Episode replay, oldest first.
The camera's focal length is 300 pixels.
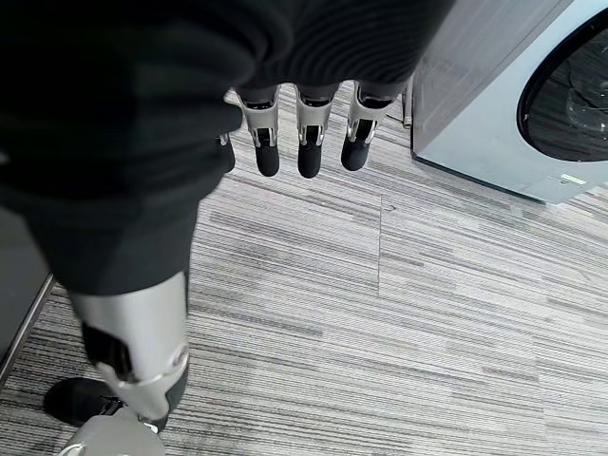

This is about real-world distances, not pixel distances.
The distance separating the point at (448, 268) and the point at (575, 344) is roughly 16 inches.
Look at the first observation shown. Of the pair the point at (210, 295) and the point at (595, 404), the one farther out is the point at (595, 404).
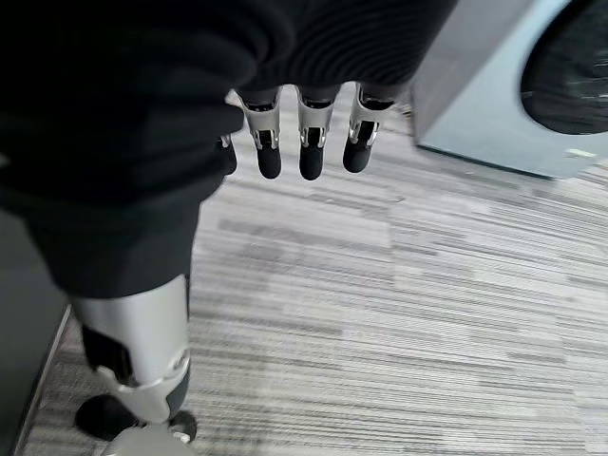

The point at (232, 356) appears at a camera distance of 22 inches.
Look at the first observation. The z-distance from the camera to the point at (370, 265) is 28 inches.
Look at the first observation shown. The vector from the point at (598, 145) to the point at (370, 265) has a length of 25 inches.
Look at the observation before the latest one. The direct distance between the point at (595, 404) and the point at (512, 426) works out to 11 inches.
